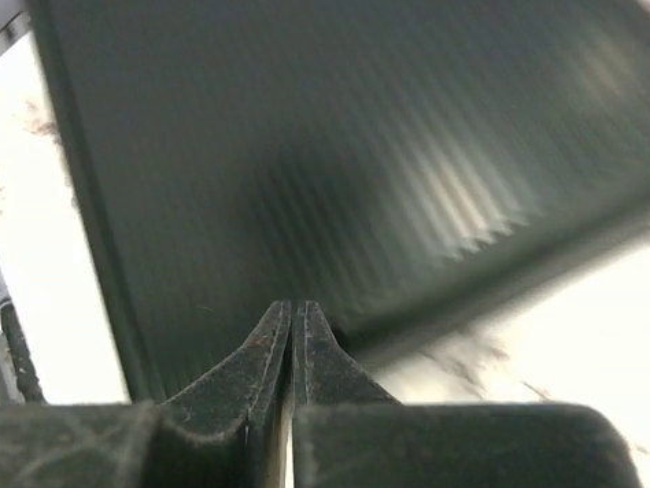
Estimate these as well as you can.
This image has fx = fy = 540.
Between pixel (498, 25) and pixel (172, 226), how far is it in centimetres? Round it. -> 13 cm or so.
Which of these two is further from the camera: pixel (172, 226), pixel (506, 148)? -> Pixel (172, 226) is further away.
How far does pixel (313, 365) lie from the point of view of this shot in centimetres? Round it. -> About 10 cm.
